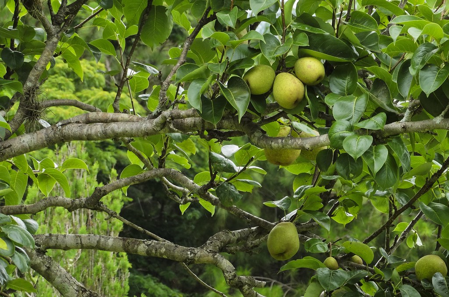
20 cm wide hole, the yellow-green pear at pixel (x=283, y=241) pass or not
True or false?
True

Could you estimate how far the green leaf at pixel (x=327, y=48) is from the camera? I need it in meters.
Around 1.155 m

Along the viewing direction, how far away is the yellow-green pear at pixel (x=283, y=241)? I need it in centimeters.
Around 139.2 cm

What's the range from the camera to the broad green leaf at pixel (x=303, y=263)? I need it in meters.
Around 1.327 m

